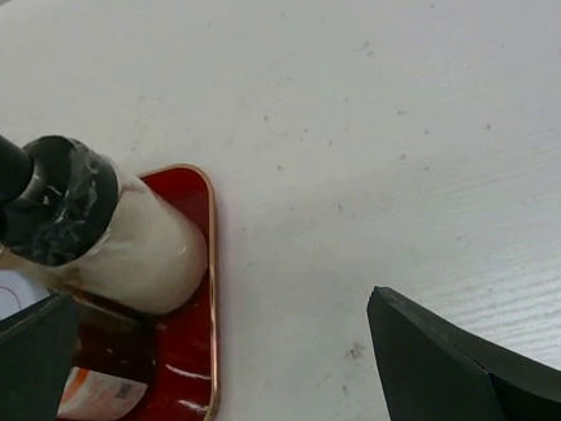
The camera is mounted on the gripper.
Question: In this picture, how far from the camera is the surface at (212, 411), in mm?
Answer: Around 251 mm.

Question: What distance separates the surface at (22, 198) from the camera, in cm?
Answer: Around 20.1 cm.

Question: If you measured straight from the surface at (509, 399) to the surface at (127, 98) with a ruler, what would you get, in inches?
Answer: Around 14.6 in.

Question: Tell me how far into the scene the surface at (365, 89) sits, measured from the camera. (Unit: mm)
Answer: Around 317 mm.

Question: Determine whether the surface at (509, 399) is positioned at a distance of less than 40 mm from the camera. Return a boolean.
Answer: False

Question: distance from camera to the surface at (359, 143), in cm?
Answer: Around 30.2 cm.

